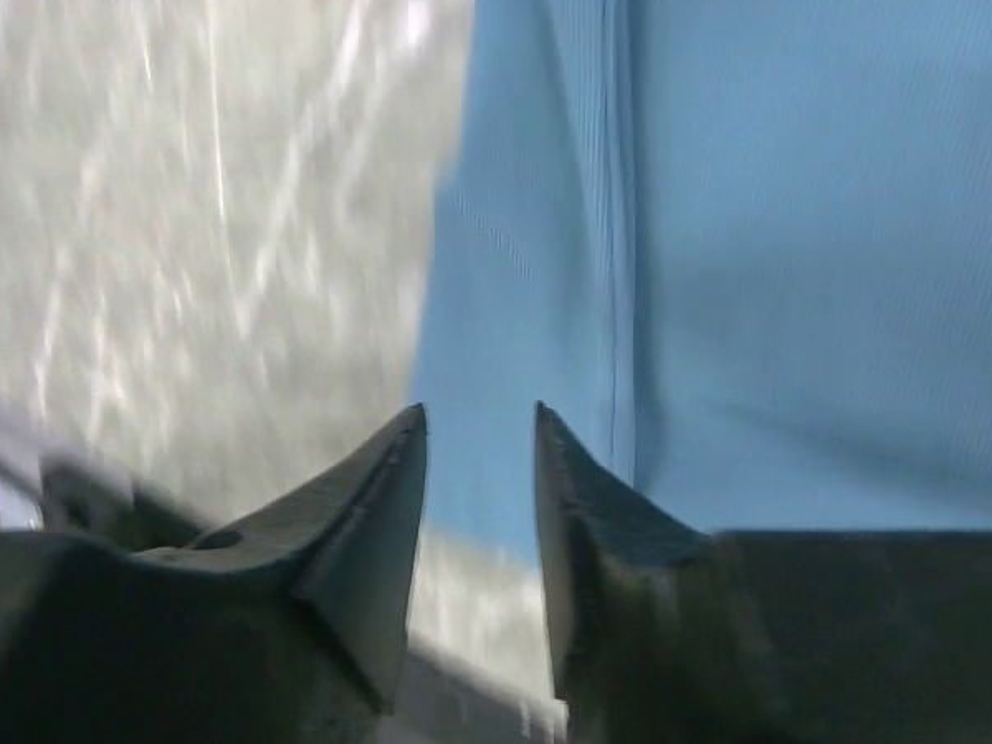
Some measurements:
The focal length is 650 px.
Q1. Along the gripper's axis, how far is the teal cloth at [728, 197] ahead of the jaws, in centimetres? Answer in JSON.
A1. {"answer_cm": 8.1}

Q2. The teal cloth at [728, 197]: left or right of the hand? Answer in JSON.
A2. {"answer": "right"}

